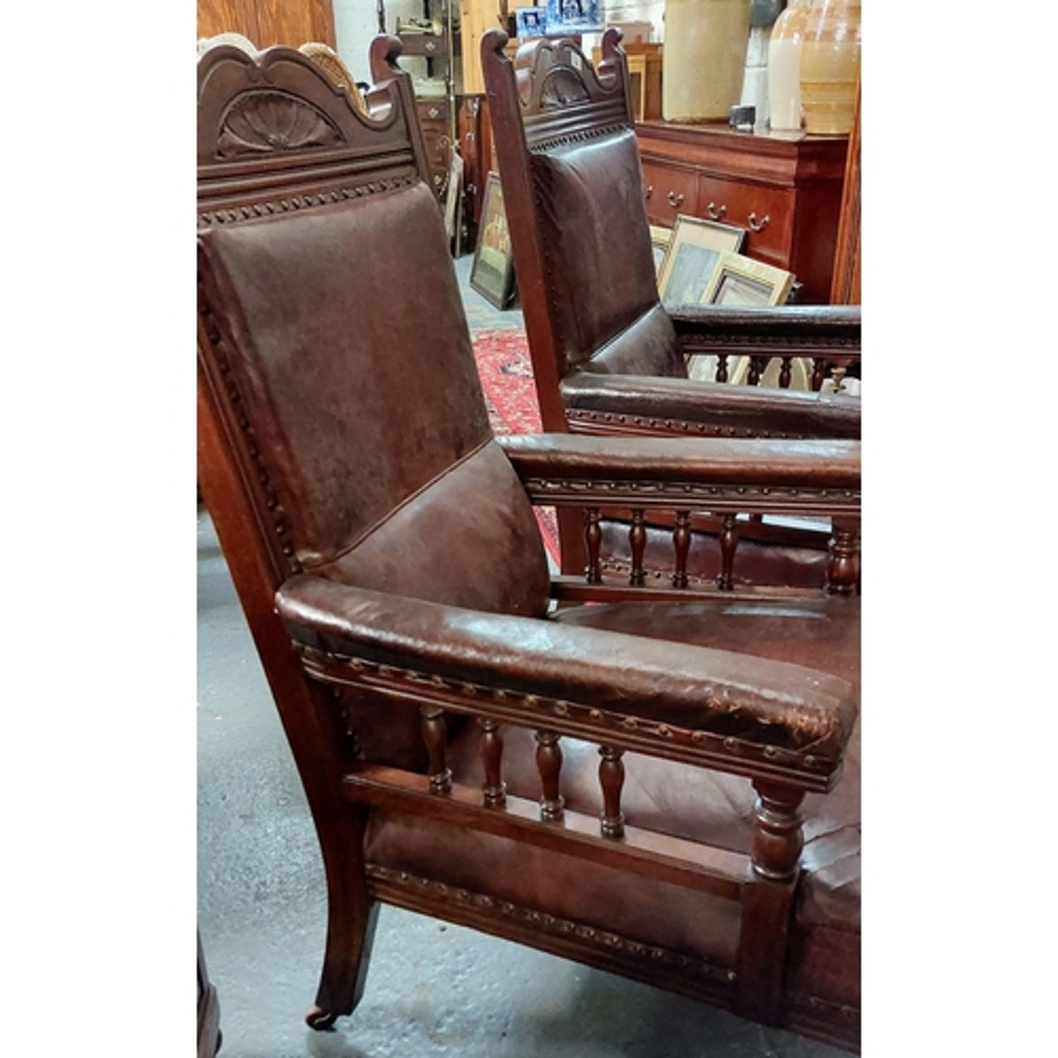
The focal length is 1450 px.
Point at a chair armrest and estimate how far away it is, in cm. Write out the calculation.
Pixel: (578, 682)
Endpoints: (282, 618), (845, 737)
Span in pixels = √((845 - 282)² + (737 - 618)²) = 575 px
Physical span ≈ 51.7 cm
Depth = focal length · physical span / span in pixels = 1450 · 51.7 / 575 = 130.4 cm
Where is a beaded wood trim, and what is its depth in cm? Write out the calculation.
Pixel: (595, 720)
Endpoints: (303, 661), (832, 762)
Span in pixels = √((832 - 303)² + (762 - 661)²) = 539 px
Physical span ≈ 48.6 cm
Depth = focal length · physical span / span in pixels = 1450 · 48.6 / 539 = 130.7 cm
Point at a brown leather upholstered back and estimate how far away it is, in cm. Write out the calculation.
Pixel: (373, 398)
Endpoints: (284, 216), (470, 606)
Span in pixels = √((470 - 284)² + (606 - 216)²) = 432 px
Physical span ≈ 46.7 cm
Depth = focal length · physical span / span in pixels = 1450 · 46.7 / 432 = 156.7 cm
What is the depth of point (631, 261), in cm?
232.7
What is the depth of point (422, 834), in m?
1.531
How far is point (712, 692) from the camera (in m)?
1.254
